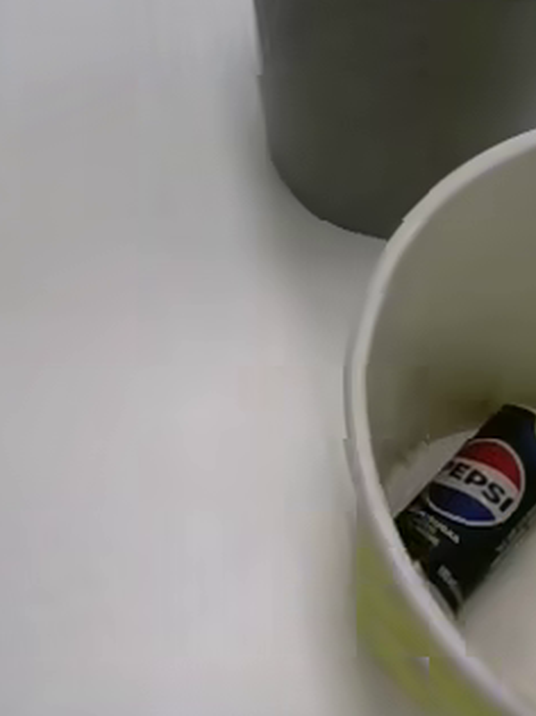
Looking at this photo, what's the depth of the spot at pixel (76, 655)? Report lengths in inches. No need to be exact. 17 inches
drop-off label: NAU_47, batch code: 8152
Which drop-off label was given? The drop-off label is NAU_47.
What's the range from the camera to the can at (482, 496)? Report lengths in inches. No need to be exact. 17 inches
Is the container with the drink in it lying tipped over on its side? No, that container is standing upright.
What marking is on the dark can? It has a round red, white and blue logo with PEPSI written across it.
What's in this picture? A dark Pepsi can lies inside an open bin with a pale rim and a yellow-green outside, next to a dark gray container on a plain whitish surface.
